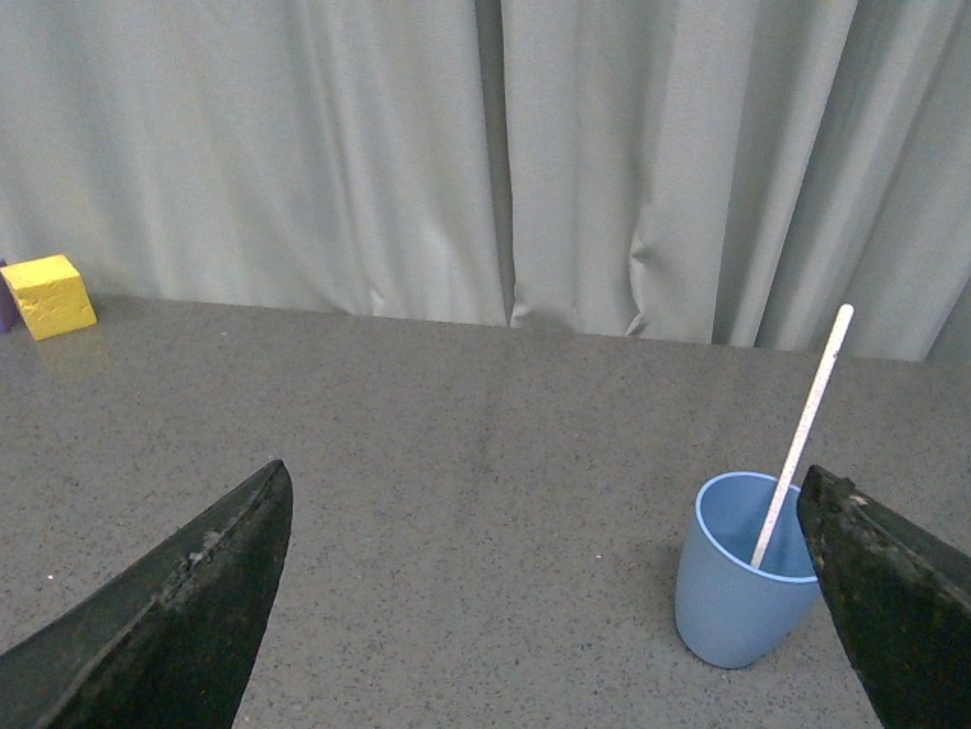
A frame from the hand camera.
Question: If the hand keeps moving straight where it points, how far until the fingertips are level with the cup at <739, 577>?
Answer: 5.4 inches

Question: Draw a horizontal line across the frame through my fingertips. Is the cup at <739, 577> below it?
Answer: Yes

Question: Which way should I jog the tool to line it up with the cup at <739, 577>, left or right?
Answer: Right

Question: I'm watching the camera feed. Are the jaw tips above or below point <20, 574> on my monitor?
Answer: Above

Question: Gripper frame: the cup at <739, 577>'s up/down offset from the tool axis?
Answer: 7.0 inches down

